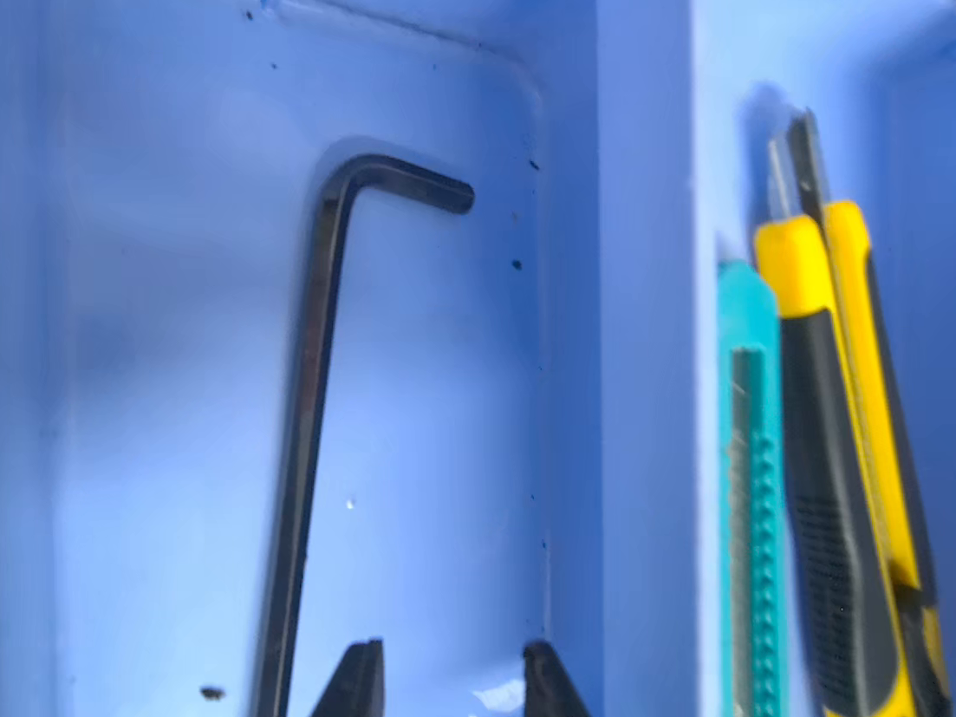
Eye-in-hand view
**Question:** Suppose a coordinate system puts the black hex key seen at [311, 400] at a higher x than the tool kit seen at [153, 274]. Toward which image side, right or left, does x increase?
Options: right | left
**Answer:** right

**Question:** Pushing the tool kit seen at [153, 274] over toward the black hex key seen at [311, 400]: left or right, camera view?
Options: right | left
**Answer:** right

